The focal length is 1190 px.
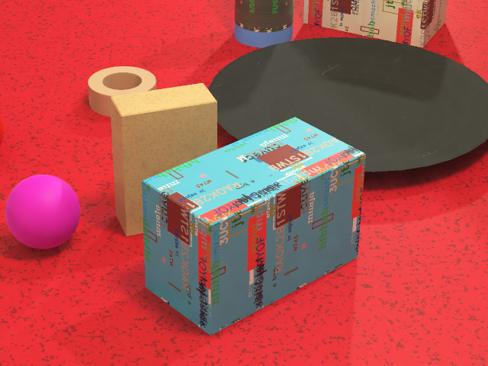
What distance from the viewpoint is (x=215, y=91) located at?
952 millimetres

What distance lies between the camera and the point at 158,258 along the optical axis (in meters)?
0.730

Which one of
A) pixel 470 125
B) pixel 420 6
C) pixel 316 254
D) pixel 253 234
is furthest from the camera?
pixel 420 6

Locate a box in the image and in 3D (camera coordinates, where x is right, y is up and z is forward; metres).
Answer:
[156, 140], at (-0.057, 0.028, 0.775)

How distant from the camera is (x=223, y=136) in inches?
36.51

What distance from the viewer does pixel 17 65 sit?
1029mm

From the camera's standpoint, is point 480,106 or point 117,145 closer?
point 117,145

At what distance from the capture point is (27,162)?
34.99 inches

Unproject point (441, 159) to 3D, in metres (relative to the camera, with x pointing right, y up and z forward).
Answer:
(0.143, 0.017, 0.862)

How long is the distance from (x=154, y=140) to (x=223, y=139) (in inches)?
6.06

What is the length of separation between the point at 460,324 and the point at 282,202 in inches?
5.28

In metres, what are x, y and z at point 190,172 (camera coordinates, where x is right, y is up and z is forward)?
(-0.033, 0.006, 0.722)

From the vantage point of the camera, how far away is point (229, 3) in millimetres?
1155

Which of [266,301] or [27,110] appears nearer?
[266,301]

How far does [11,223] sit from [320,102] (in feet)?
1.003

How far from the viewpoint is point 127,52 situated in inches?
41.53

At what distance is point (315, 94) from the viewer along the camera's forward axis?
0.981m

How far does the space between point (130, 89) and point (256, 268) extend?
283 mm
